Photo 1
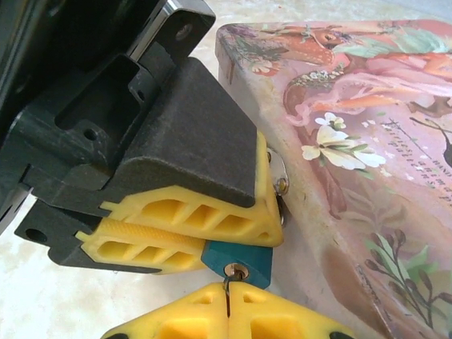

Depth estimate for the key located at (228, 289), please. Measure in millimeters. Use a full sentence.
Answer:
Seen from the camera, the key located at (228, 289) lies at a depth of 83 mm.
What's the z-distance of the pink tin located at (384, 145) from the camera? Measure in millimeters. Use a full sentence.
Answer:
The distance from the camera to the pink tin located at (384, 145) is 137 mm.
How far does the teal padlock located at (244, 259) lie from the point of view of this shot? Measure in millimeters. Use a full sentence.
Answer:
Looking through the camera, the teal padlock located at (244, 259) is about 102 mm away.
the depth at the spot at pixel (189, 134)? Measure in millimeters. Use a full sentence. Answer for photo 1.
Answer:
The range from the camera to the spot at pixel (189, 134) is 79 mm.
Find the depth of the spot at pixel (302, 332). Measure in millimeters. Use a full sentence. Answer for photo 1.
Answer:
The distance from the camera to the spot at pixel (302, 332) comes out to 65 mm.
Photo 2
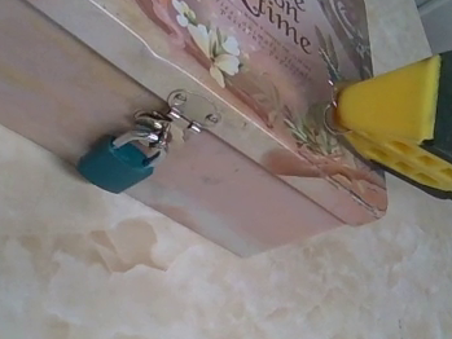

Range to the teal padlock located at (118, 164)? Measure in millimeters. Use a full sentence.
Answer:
From where the picture was taken, the teal padlock located at (118, 164) is about 210 mm away.
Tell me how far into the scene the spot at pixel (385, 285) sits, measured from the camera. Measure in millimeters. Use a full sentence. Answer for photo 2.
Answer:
The estimated depth of the spot at pixel (385, 285) from the camera is 424 mm.
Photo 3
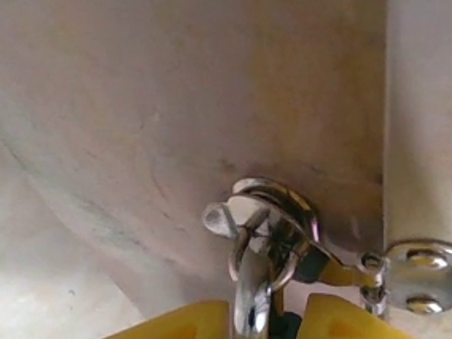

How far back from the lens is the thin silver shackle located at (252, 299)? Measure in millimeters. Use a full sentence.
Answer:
The thin silver shackle located at (252, 299) sits 78 mm from the camera.
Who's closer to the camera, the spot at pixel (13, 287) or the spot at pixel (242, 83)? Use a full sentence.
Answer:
In the comparison between the spot at pixel (13, 287) and the spot at pixel (242, 83), the closer to the camera is the spot at pixel (242, 83).
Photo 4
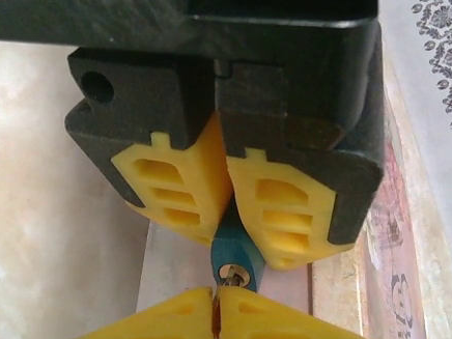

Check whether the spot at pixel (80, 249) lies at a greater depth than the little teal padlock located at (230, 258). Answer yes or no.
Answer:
yes
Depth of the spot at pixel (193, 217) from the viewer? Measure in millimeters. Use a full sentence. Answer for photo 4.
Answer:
The spot at pixel (193, 217) lies at roughly 103 mm from the camera.
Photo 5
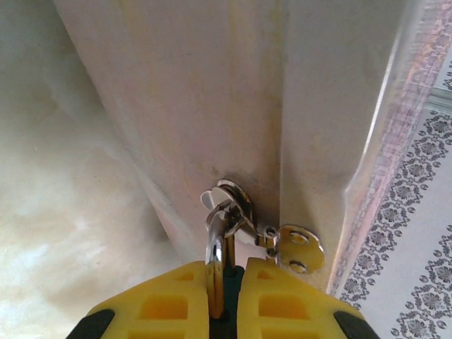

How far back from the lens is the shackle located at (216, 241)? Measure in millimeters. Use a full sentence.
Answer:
The z-distance from the camera to the shackle located at (216, 241) is 76 mm.
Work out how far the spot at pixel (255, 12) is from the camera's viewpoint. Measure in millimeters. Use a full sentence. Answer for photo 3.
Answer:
The spot at pixel (255, 12) appears at a camera distance of 61 mm.
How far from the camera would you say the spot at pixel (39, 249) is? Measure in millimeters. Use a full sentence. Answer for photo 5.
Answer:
The distance from the camera to the spot at pixel (39, 249) comes out to 126 mm.
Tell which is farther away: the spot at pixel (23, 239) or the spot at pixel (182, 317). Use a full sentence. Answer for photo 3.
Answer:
Comparing the spot at pixel (23, 239) with the spot at pixel (182, 317), the object at greater depth is the spot at pixel (23, 239).
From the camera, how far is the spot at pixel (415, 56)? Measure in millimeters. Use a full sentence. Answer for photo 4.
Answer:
The camera is separated from the spot at pixel (415, 56) by 588 mm.
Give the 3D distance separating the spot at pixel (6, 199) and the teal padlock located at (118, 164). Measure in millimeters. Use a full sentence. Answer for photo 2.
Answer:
The actual distance between the spot at pixel (6, 199) and the teal padlock located at (118, 164) is close to 49 mm.
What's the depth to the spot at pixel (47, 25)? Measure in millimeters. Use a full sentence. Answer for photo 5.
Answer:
The depth of the spot at pixel (47, 25) is 94 mm.
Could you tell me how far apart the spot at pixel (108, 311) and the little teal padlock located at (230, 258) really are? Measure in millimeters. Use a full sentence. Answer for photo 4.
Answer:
Measured in 3D, the distance from the spot at pixel (108, 311) to the little teal padlock located at (230, 258) is 130 mm.
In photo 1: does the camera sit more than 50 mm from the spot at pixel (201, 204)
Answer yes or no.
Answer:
yes
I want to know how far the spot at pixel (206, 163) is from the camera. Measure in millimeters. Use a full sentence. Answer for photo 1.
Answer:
Looking through the camera, the spot at pixel (206, 163) is about 77 mm away.
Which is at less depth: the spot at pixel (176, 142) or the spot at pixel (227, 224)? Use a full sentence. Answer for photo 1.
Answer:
Checking the spot at pixel (176, 142) against the spot at pixel (227, 224), the one with less depth is the spot at pixel (176, 142).
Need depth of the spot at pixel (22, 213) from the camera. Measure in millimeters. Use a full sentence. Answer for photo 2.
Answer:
The spot at pixel (22, 213) is at a depth of 206 mm.
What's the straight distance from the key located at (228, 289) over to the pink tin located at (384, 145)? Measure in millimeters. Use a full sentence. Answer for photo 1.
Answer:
The Euclidean distance from the key located at (228, 289) to the pink tin located at (384, 145) measures 97 mm.
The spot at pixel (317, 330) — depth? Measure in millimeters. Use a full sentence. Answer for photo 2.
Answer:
In camera coordinates, the spot at pixel (317, 330) has a depth of 331 mm.
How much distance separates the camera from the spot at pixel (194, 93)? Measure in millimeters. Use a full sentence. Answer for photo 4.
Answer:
The distance from the camera to the spot at pixel (194, 93) comes out to 68 mm.
